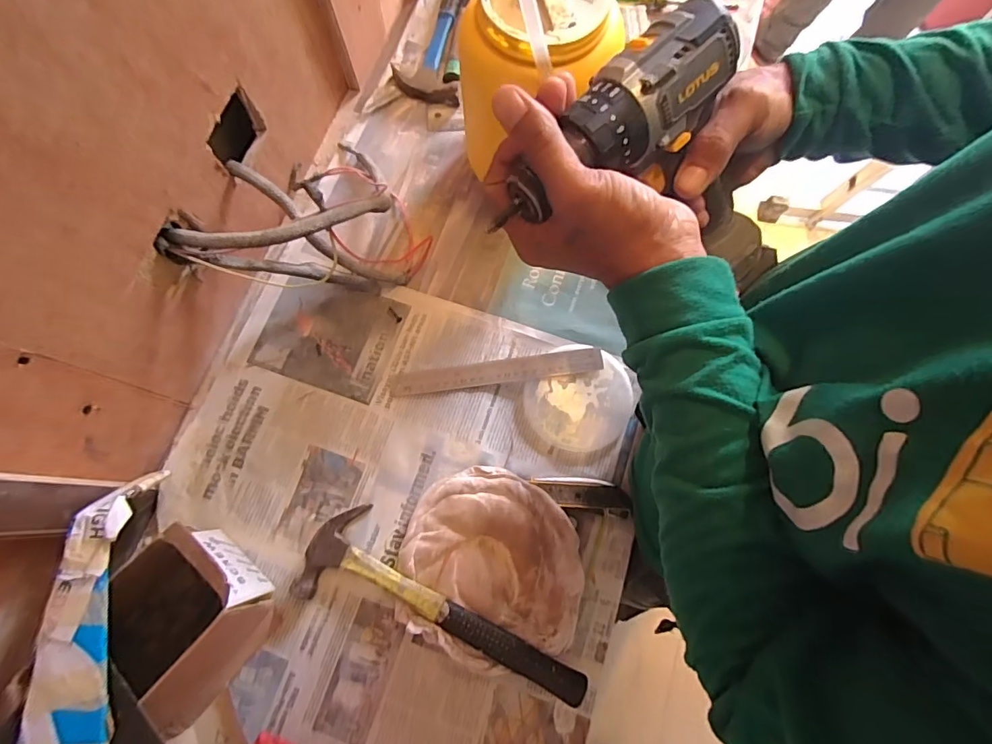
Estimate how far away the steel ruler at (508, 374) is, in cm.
56.0
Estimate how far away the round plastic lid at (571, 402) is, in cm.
54.6
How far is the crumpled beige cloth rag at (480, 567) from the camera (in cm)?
49.5
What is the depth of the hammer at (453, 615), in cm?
48.6
